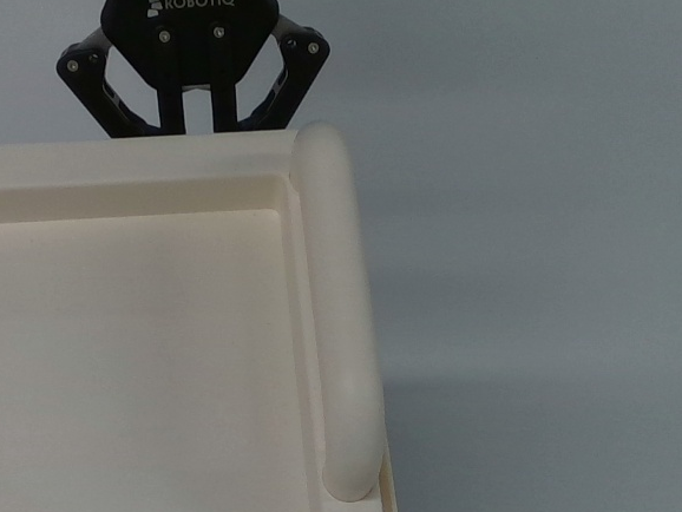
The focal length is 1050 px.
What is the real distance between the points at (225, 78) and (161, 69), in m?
0.031
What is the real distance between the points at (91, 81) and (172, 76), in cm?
3.9
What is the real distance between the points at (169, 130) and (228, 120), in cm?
2.9
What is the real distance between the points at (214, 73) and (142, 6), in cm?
4.5
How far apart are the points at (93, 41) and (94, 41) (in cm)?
0.1
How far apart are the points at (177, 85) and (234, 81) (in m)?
0.027
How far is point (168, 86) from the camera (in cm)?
49.5
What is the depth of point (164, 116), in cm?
50.2
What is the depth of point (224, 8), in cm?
48.8
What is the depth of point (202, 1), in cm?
48.6
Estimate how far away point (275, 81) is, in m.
0.518
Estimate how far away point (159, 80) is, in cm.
49.4
